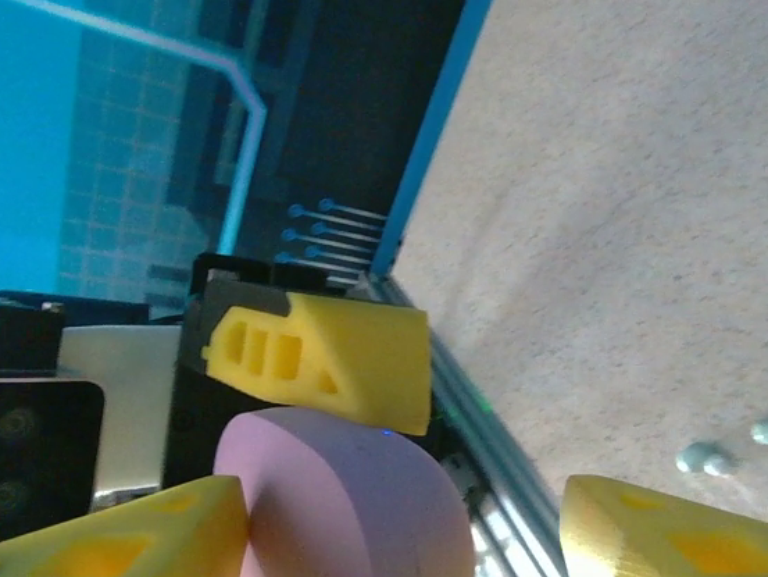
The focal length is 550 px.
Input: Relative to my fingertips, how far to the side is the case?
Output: left: 0.7 centimetres
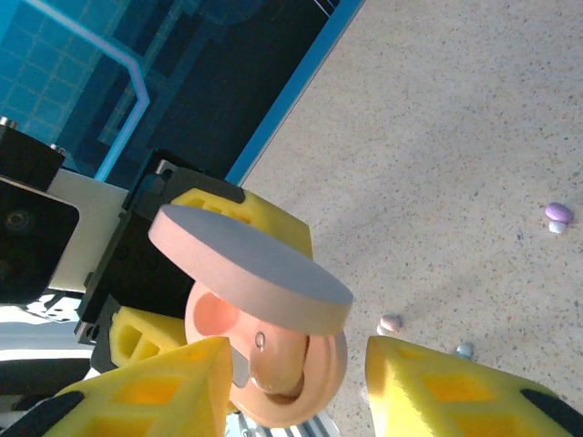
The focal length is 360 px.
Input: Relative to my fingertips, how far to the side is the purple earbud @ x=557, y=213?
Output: right: 23.0 centimetres
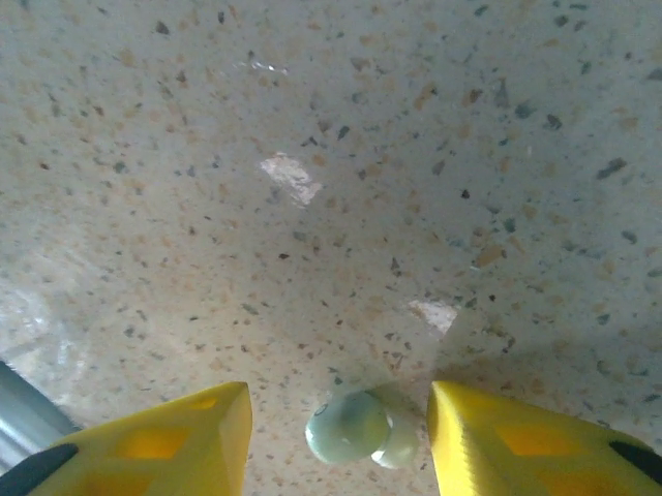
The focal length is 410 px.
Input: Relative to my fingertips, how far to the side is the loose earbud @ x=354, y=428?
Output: right: 0.4 centimetres
